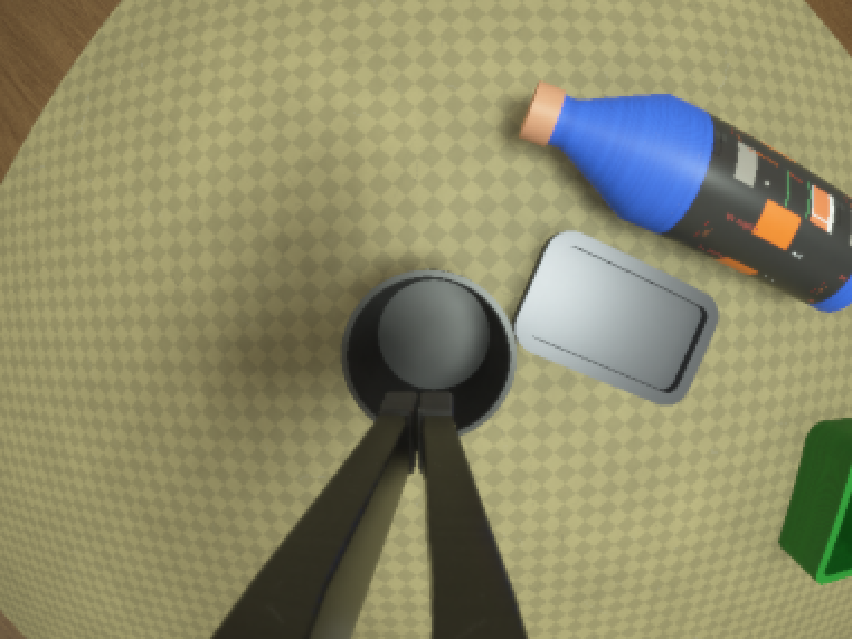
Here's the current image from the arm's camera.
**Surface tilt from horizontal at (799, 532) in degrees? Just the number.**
90

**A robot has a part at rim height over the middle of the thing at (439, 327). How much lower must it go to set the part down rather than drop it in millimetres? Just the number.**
59

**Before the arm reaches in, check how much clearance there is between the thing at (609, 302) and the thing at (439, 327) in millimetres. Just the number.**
9

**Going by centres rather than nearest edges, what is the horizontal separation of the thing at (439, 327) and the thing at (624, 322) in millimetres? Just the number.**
101

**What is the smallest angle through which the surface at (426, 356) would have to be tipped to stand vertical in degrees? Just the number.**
90

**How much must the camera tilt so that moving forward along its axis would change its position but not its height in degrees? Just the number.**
82

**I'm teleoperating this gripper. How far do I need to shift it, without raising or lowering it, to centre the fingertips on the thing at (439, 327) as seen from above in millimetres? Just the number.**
6

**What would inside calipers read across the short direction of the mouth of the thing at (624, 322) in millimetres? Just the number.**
52

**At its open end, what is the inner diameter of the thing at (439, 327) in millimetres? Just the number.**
69

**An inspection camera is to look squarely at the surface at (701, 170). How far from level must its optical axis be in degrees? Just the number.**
80

